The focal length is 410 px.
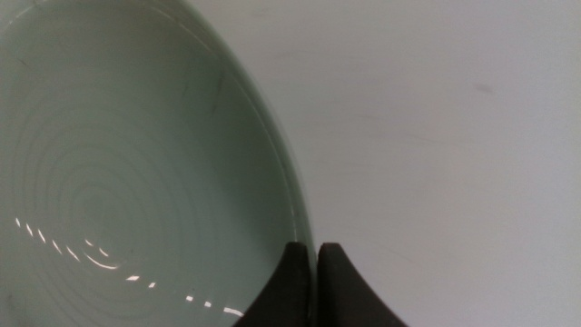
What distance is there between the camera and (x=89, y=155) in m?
0.17

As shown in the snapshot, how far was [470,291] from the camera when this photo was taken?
0.784 ft

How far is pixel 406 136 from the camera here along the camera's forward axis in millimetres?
245

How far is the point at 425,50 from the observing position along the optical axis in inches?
9.43

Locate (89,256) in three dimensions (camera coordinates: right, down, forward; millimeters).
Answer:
(-86, 40, 176)

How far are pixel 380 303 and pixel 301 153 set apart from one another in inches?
7.32

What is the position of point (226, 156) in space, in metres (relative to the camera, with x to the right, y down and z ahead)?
(-0.026, -0.003, 0.169)

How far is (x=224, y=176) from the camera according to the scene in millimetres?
170

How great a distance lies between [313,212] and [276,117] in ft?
0.21

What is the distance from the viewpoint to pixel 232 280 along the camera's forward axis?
0.566 ft

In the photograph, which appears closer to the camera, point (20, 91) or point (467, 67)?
point (20, 91)

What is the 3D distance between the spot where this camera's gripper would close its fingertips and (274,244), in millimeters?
61

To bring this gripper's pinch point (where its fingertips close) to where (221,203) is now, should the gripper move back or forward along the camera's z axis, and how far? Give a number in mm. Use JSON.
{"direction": "forward", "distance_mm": 53}

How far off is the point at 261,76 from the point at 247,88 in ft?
0.14

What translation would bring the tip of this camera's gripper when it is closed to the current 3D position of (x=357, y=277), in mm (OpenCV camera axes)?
(9, -5, -24)

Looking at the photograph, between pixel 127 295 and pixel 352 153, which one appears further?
pixel 352 153

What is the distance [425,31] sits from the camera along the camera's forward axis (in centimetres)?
23.9

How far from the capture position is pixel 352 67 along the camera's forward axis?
253 millimetres

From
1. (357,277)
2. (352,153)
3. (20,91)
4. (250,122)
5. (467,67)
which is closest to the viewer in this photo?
(357,277)

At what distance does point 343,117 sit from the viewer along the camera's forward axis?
0.26 m

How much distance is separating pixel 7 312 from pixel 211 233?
9.7cm

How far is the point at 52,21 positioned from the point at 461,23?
20.3 cm

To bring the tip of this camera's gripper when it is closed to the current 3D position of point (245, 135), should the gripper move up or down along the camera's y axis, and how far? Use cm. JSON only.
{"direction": "up", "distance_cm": 4.3}

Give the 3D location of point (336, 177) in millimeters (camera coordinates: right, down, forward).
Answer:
(29, 9, 261)

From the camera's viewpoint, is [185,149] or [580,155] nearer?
[185,149]

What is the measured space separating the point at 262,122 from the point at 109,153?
0.282 ft

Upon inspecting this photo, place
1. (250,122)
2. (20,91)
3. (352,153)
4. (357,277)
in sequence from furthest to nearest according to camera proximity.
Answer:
1. (352,153)
2. (250,122)
3. (20,91)
4. (357,277)
